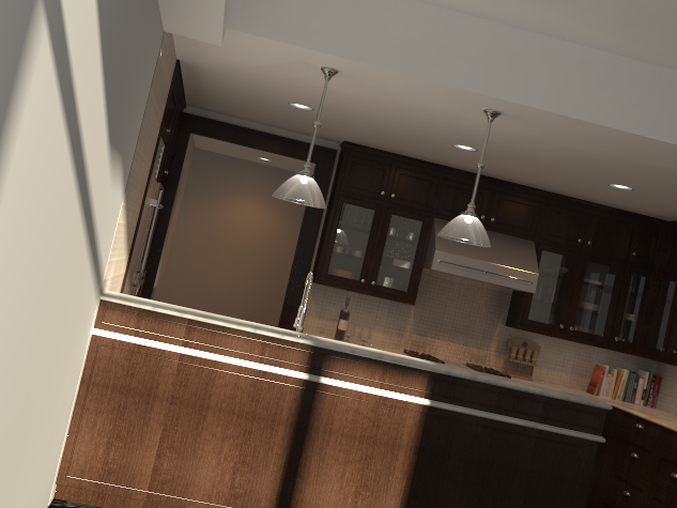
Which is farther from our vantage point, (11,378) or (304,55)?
(304,55)

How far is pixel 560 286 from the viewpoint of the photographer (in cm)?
841

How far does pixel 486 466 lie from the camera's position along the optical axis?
5222 mm

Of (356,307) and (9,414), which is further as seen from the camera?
(356,307)

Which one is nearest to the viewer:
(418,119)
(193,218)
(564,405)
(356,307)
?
(564,405)

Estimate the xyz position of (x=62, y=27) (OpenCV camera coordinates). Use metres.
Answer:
(-0.68, -0.56, 2.32)

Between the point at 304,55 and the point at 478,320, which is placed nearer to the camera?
the point at 304,55

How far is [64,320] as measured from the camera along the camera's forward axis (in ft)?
12.2

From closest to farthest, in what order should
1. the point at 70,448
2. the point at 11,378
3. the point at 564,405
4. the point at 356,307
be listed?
the point at 11,378, the point at 70,448, the point at 564,405, the point at 356,307

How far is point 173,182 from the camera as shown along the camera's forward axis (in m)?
8.22

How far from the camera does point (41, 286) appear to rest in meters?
2.95

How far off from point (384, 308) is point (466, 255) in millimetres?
964

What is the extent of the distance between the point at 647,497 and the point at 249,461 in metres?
3.70

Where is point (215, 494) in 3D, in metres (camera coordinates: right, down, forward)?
(-0.65, 1.26, 5.02)

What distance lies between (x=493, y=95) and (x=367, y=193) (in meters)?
3.12

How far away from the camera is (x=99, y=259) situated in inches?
175

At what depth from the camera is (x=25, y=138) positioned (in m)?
2.21

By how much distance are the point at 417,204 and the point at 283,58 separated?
123 inches

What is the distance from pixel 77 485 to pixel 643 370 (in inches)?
223

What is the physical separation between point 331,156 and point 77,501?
4.24 metres

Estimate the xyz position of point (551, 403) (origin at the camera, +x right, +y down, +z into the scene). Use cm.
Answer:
(118, 83, 526)

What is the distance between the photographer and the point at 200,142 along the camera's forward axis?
36.1ft

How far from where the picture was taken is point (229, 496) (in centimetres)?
503
